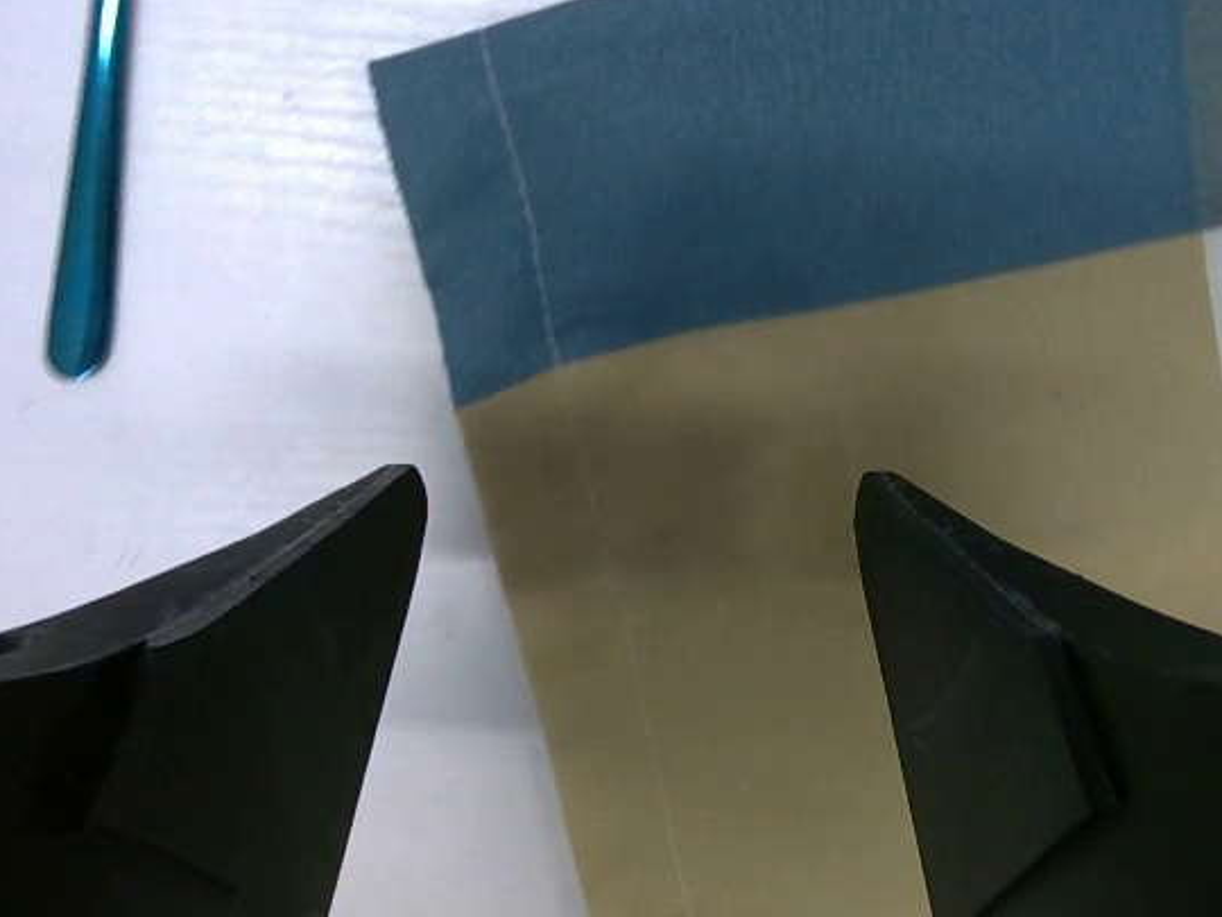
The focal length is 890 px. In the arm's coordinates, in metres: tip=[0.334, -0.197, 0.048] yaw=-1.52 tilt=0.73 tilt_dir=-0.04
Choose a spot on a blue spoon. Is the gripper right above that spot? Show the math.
Blue spoon: pixel (80, 318)
Spot straight below the gripper: (633, 449)
Offset right in the picture: about -0.106 m
Offset up in the picture: about 0.027 m
Picture right, in the arm's axes = (cos(yaw), sin(yaw)) = (cos(-1.52), sin(-1.52)) = (0.051, -0.999)
Picture up, in the arm's axes = (-sin(yaw), cos(yaw)) = (0.999, 0.051)
Move = offset right * picture right + offset up * picture up = -0.106 * (0.051, -0.999) + 0.027 * (0.999, 0.051) = (0.022, 0.107) m
Target = tip + move = (0.334, -0.197) + (0.022, 0.107) = (0.356, -0.090) m
Length of the move = sqrt(0.022^2 + 0.107^2) = 0.109 m
Lined up (within 0.02 m)? 0.109 >= 0.02, so no
